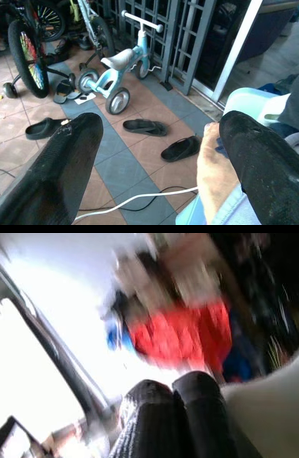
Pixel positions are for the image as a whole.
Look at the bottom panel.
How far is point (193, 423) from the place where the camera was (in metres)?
0.069

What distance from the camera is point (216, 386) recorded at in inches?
3.24

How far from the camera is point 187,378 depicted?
0.086 metres

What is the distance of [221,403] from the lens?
0.074m

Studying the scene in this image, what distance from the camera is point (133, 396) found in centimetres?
7.8

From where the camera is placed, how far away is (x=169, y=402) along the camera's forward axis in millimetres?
73

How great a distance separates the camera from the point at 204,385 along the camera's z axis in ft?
0.267

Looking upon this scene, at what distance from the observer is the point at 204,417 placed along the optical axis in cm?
6.9

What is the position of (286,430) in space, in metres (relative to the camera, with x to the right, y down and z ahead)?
(0.041, 0.025, 0.091)

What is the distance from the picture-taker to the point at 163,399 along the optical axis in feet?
0.241
